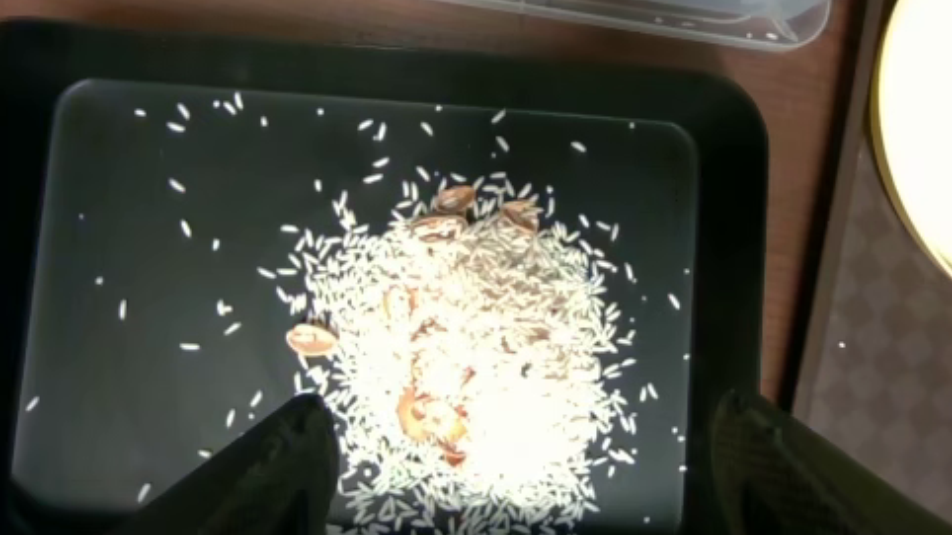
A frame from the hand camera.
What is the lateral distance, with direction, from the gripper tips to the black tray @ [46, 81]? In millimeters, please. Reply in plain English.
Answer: The lateral move that lines the hand up with the black tray @ [46, 81] is 171 mm left.
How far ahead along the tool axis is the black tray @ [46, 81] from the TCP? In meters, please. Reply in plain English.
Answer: Projected onto the approach axis, the distance from the fingertips to the black tray @ [46, 81] comes to 0.15 m.
